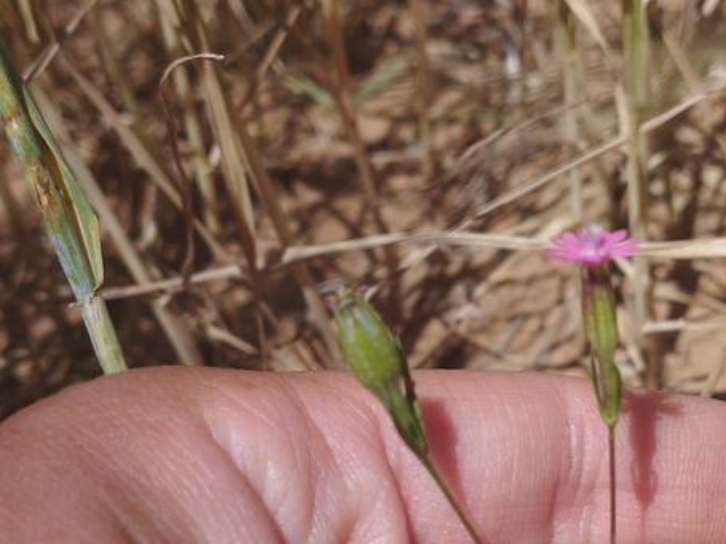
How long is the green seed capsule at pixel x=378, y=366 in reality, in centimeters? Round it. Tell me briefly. The maximum extent of the green seed capsule at pixel x=378, y=366 is roughly 2 cm.
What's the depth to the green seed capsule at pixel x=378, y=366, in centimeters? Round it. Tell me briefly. The z-distance from the camera to the green seed capsule at pixel x=378, y=366 is 15 cm.
